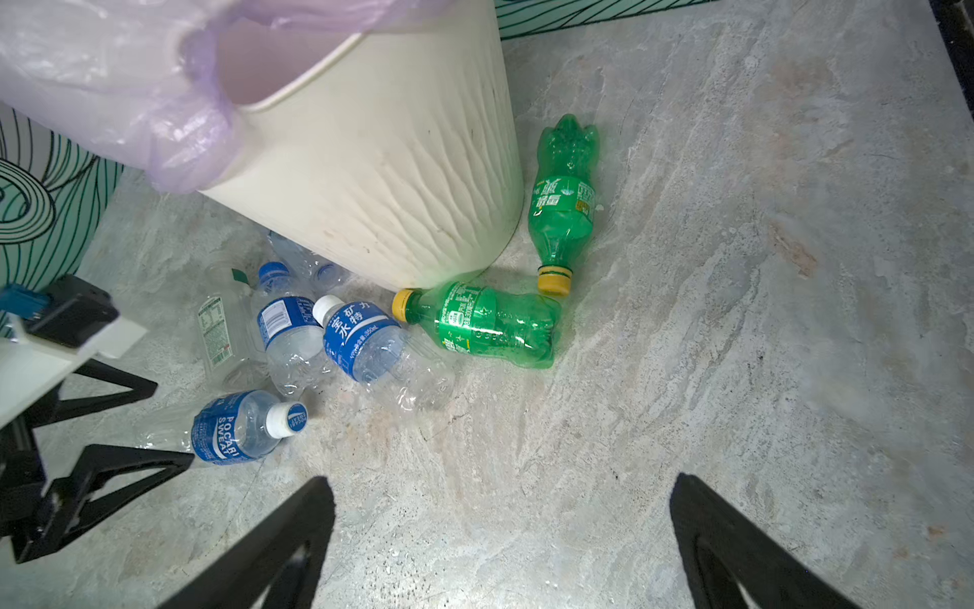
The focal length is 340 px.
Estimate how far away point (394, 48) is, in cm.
15.4
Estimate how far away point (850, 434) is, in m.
0.254
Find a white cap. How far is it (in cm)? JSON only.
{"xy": [285, 421], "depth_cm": 32.0}
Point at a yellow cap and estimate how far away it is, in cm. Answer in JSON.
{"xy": [553, 275], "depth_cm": 30.6}
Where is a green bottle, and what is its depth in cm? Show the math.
Position in the image: (563, 197)
Endpoints: (552, 295), (572, 115)
Size in pixels = √((572 - 552)² + (295 - 115)²) = 181 px
Actual size ≈ 16.3 cm
Distance from the camera = focal length × actual size / size in pixels = 340 × 16.3 / 181 = 30.6 cm
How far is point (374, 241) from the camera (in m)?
0.247
